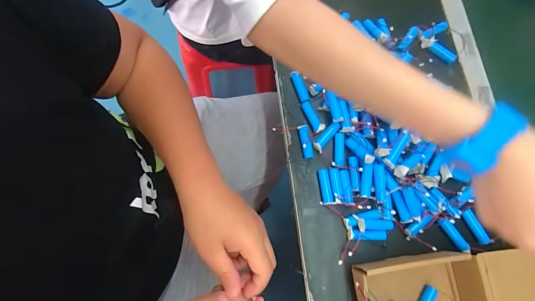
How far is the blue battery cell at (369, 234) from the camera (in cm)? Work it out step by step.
Endpoints: (347, 234), (387, 234)
Real size ≈ 5.5 cm
Size in the image = 387 - 347 = 40 px
Focal length ≈ 280 px
Depth = focal length * real size / size in the image = 280 * 5.5 / 40 = 38.5 cm
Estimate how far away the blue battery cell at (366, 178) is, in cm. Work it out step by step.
Endpoints: (368, 163), (365, 197)
Real size ≈ 4.7 cm
Size in the image = sqrt((368 - 365)^2 + (197 - 163)^2) = 34 px
Depth = focal length * real size / size in the image = 280 * 4.7 / 34 = 38.7 cm
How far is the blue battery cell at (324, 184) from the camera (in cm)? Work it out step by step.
Endpoints: (321, 169), (328, 204)
Real size ≈ 5.1 cm
Size in the image = sqrt((328 - 321)^2 + (204 - 169)^2) = 36 px
Depth = focal length * real size / size in the image = 280 * 5.1 / 36 = 39.7 cm
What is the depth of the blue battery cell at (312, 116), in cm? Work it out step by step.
Endpoints: (302, 102), (321, 131)
Real size ≈ 5.2 cm
Size in the image = sqrt((321 - 302)^2 + (131 - 102)^2) = 35 px
Depth = focal length * real size / size in the image = 280 * 5.2 / 35 = 41.6 cm
